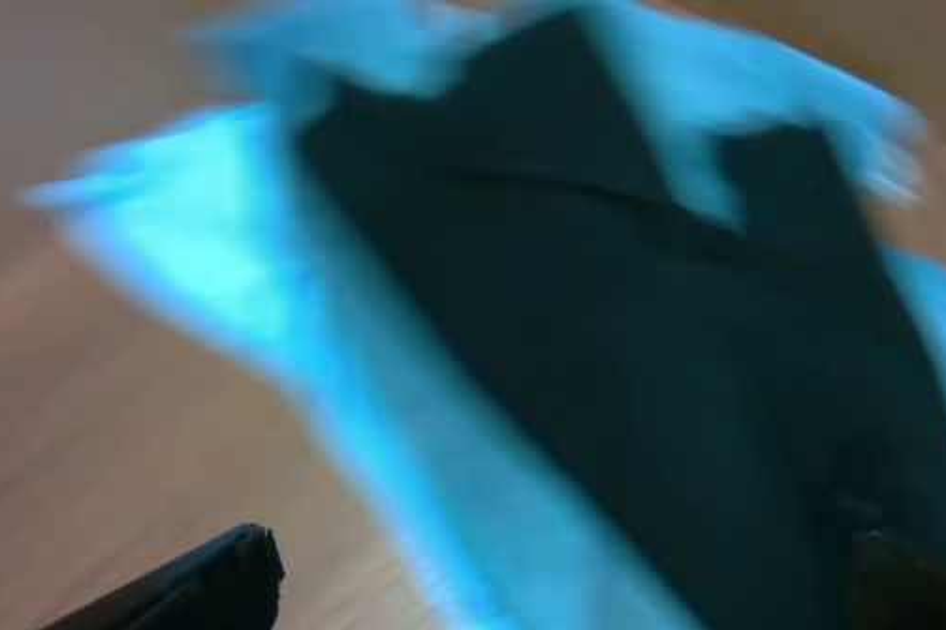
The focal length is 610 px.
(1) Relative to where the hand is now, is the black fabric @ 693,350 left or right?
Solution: right
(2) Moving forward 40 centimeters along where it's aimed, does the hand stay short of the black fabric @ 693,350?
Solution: no
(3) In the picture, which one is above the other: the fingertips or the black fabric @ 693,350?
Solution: the black fabric @ 693,350
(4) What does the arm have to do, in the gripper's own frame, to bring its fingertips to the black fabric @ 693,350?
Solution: right: 7.2 centimeters, down: 7.7 centimeters and forward: 23.4 centimeters
